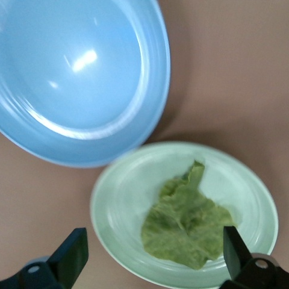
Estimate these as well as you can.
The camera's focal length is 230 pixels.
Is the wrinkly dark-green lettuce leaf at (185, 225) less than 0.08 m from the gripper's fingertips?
no

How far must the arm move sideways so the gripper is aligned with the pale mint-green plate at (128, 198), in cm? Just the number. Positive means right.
-3.5

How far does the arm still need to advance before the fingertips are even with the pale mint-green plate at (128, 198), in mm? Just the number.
89

